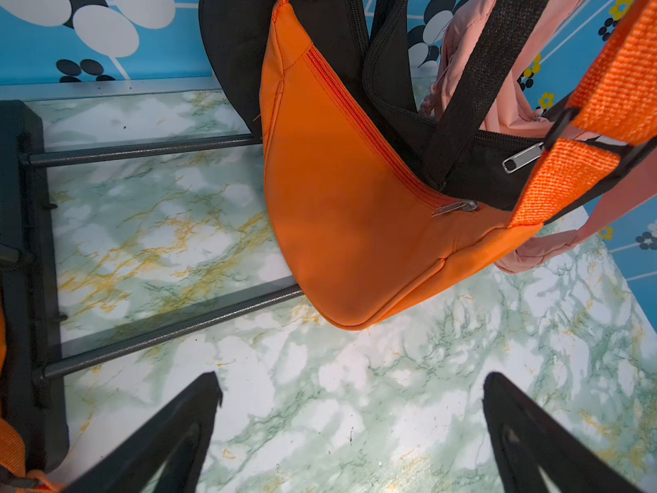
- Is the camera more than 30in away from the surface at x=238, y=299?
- No
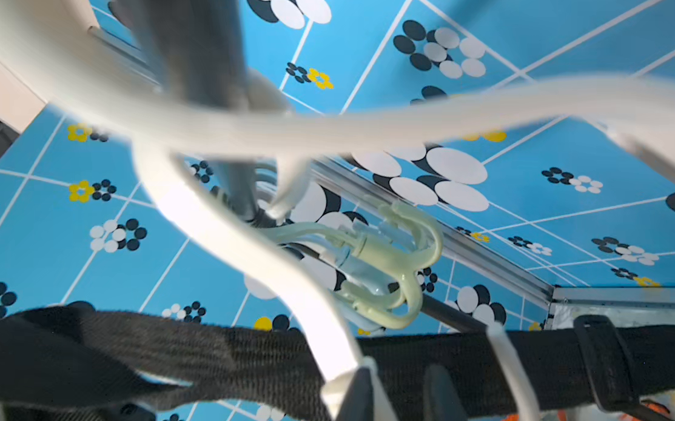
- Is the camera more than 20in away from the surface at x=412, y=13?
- No
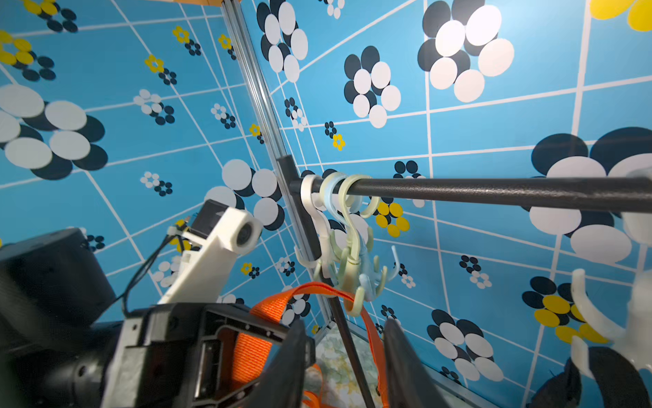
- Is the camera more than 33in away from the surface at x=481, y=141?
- No
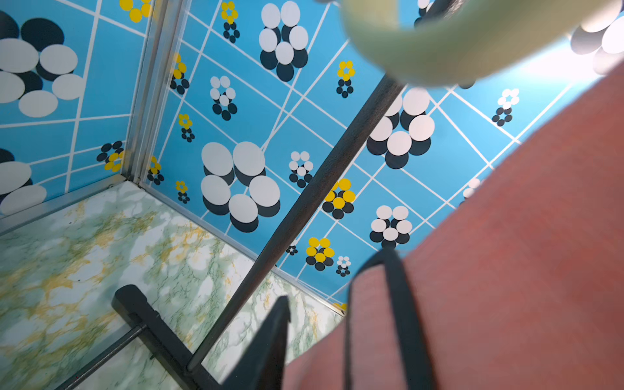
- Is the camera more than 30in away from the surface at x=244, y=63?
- No
